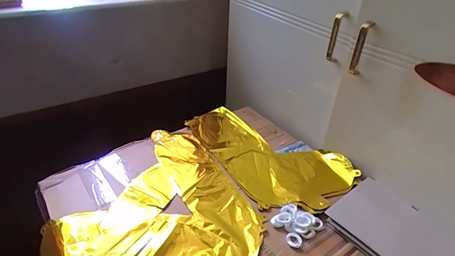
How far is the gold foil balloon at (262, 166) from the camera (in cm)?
72.2
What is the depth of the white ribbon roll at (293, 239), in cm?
51.7
